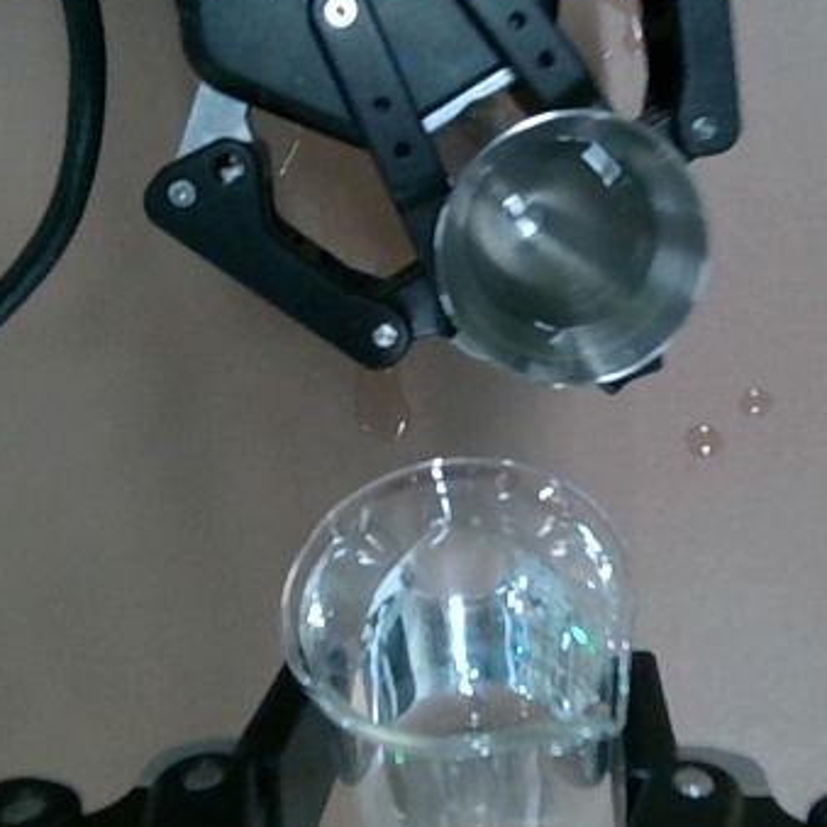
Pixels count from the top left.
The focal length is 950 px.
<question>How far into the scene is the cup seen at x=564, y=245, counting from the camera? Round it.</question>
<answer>I'd say 16 cm.</answer>
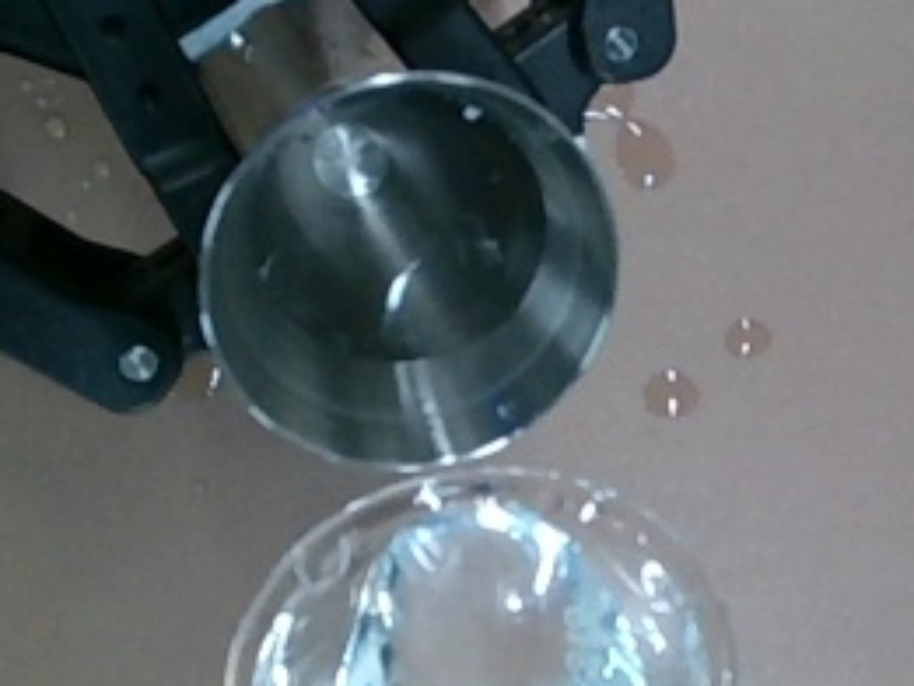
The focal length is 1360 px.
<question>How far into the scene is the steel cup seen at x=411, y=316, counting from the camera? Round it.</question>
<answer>I'd say 15 cm.</answer>
